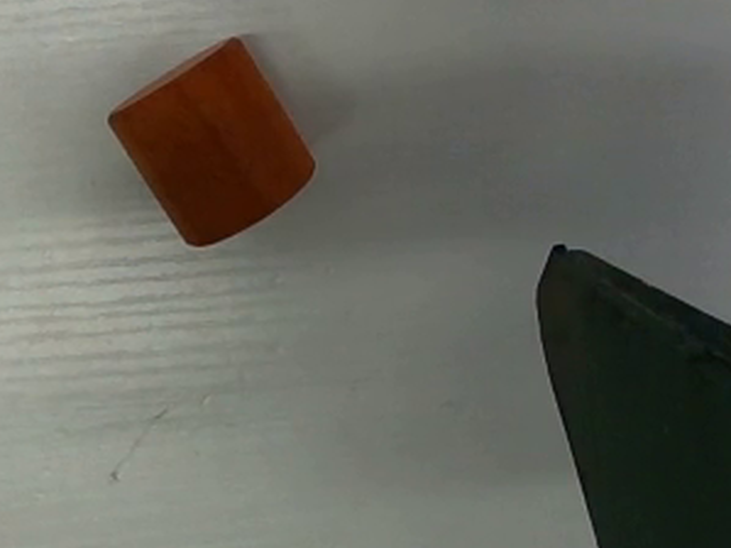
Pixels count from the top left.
Input: how wide the small reddish-orange wooden block is? No need to be exact. Spell it out.
Output: Three centimetres
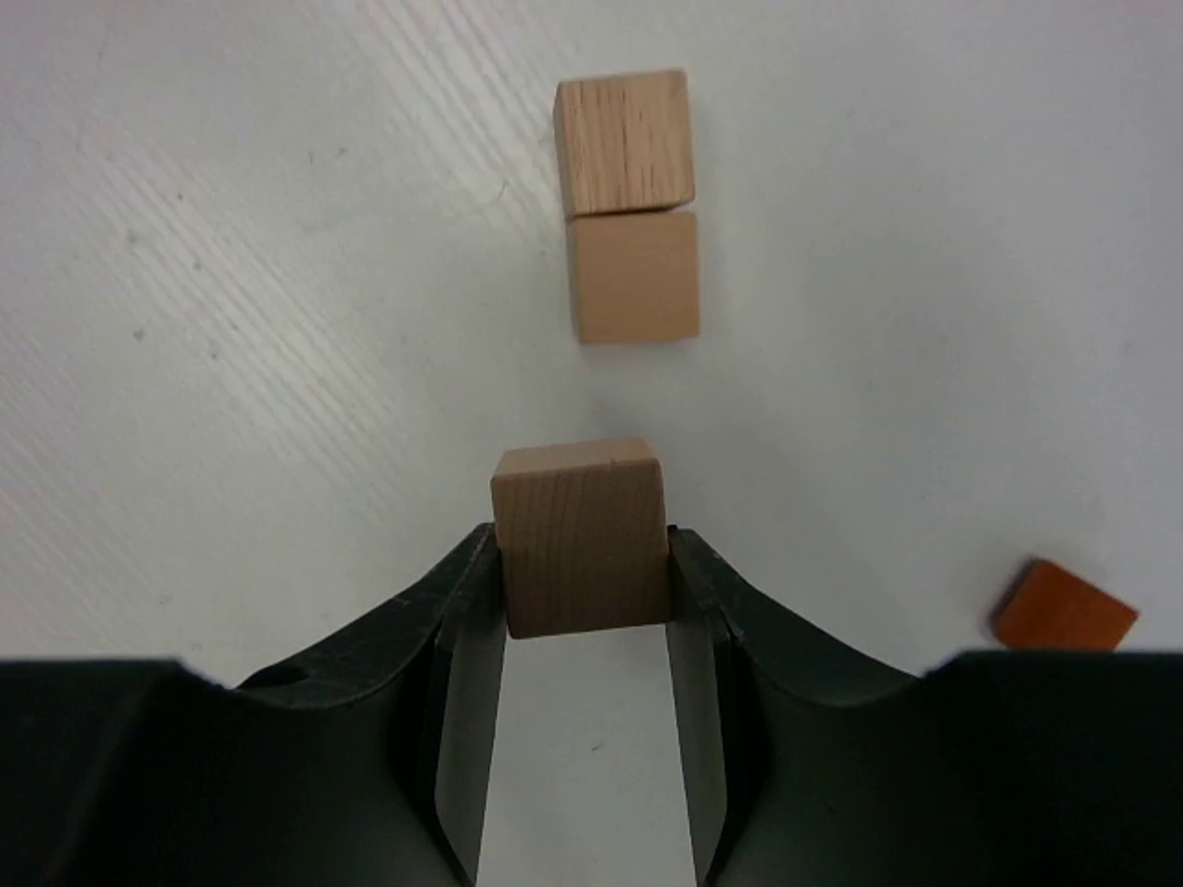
Input: how wide the tan cube at 621,128 is? No need to be exact. Spell it out.
Output: Three centimetres
